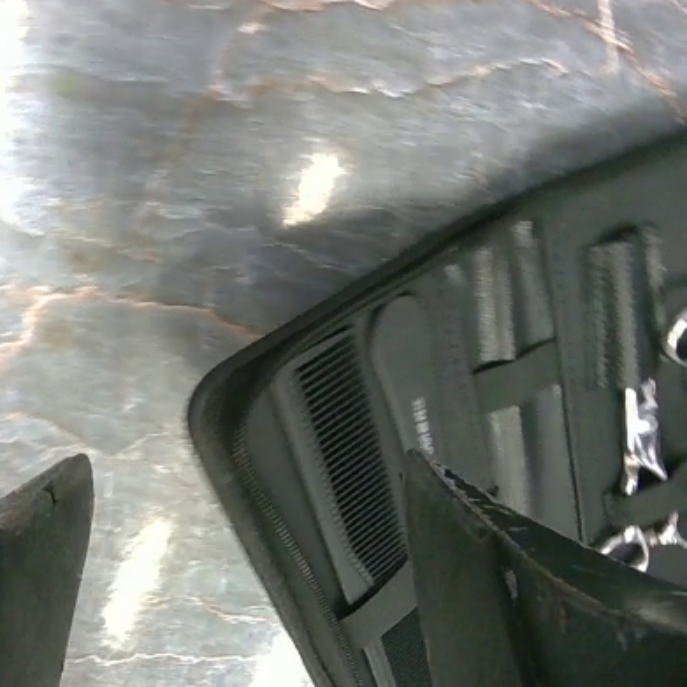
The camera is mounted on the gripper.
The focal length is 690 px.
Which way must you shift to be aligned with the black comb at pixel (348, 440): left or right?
Right.
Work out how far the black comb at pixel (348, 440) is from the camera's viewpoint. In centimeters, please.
20.2 centimeters.
